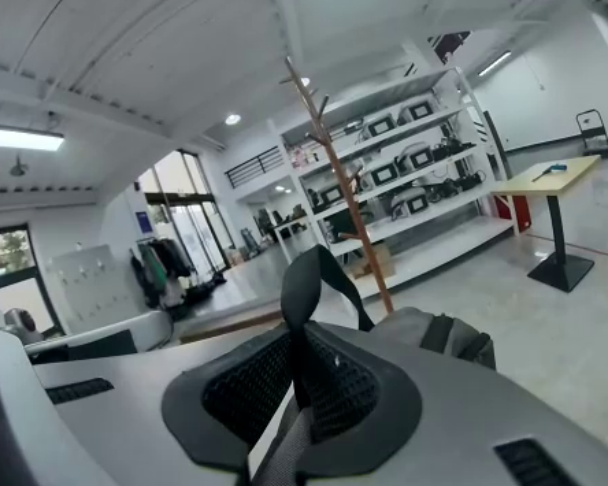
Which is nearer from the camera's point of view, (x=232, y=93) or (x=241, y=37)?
(x=241, y=37)

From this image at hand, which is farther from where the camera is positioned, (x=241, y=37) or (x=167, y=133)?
(x=167, y=133)

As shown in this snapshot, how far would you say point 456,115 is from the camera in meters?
1.838

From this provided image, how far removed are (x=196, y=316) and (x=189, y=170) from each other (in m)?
5.365

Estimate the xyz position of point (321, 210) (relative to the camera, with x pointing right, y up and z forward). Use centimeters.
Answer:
(16.1, 30.4, 189.5)

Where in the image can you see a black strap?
(310, 279)

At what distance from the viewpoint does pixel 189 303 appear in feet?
12.537

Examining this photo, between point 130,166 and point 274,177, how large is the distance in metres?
5.760

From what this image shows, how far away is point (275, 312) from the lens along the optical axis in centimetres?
231.4

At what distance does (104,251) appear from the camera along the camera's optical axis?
2255mm

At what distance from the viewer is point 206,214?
641.9 centimetres

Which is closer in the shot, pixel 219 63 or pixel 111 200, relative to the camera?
pixel 219 63

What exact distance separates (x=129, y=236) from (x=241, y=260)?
4.153m

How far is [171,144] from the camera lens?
91.47 inches

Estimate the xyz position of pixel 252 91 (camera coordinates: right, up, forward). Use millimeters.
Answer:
(-618, 1848, 2087)

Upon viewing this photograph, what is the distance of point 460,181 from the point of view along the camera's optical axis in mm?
1889

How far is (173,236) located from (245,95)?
4.095m

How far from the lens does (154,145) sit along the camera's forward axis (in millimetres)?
2288
